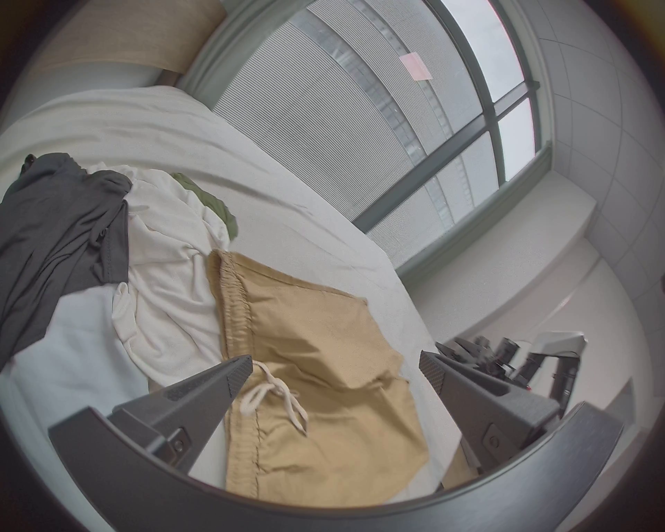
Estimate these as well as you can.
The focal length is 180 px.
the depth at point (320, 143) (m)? Approximately 1.047 meters
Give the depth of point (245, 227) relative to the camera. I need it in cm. Approximately 34.9 centimeters
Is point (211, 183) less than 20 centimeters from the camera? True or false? False
